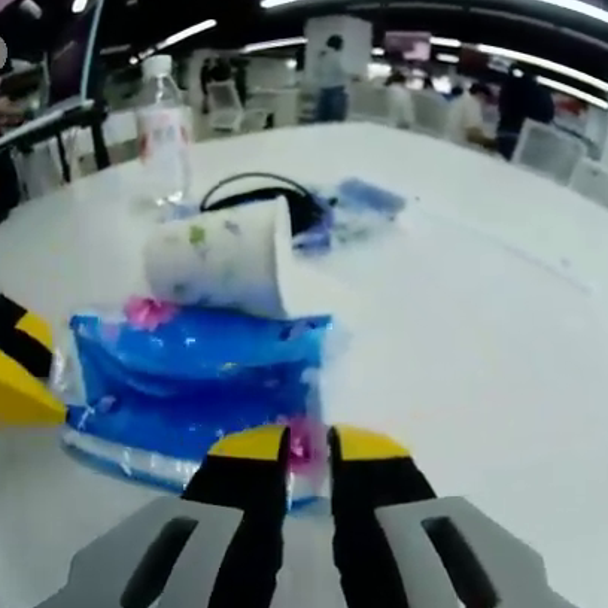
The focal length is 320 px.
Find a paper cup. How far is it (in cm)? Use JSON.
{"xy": [222, 258], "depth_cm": 15.9}
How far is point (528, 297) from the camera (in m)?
0.213
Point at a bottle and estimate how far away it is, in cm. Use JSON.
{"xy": [163, 131], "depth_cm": 28.5}
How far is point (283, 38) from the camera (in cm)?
419.8
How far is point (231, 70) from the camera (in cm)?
437.5
